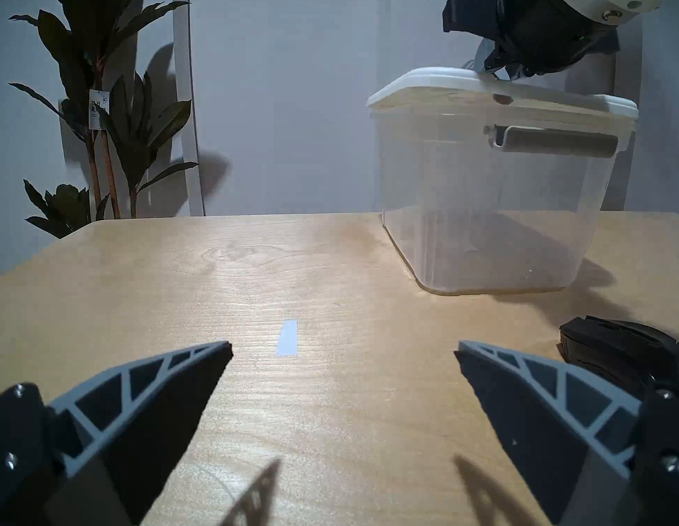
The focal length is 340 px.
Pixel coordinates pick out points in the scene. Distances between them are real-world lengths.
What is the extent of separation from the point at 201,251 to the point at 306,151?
116.4 cm

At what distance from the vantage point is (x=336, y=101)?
141.3 centimetres

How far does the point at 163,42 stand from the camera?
1101 millimetres

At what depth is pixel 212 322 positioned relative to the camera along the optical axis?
0.888 feet

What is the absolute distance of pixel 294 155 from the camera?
4.871 feet

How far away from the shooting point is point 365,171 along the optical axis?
5.029ft

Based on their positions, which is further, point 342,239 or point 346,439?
point 342,239

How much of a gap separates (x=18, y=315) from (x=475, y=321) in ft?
1.328

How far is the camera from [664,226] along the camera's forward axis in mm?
523

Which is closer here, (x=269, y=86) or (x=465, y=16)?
(x=465, y=16)

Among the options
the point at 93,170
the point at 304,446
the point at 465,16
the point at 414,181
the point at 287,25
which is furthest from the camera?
the point at 287,25

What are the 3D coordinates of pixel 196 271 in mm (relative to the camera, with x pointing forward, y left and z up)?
(362, 154, -10)

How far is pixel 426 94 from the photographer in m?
0.228

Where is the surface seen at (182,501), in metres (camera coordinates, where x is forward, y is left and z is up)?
(0.135, 0.068, -0.104)

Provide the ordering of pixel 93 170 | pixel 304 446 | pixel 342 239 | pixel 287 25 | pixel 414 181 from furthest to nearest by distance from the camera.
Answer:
pixel 287 25 > pixel 93 170 > pixel 342 239 > pixel 414 181 > pixel 304 446

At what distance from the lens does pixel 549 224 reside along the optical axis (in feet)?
0.924

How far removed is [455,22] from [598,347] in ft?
0.794

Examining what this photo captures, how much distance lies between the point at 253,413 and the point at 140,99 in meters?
1.285

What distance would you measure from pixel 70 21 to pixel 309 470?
1.267 metres

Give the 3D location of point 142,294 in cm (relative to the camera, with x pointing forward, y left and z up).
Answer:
(31.4, 18.7, -3.1)

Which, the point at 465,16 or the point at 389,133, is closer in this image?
the point at 465,16

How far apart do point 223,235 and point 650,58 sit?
2099mm

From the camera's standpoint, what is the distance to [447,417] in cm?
17.9
